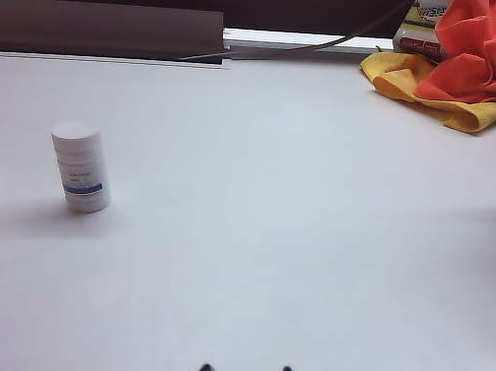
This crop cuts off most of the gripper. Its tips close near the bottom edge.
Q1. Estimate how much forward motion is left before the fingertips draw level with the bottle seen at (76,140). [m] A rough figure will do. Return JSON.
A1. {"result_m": 0.22}

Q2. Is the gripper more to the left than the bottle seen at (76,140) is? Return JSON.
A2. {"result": false}

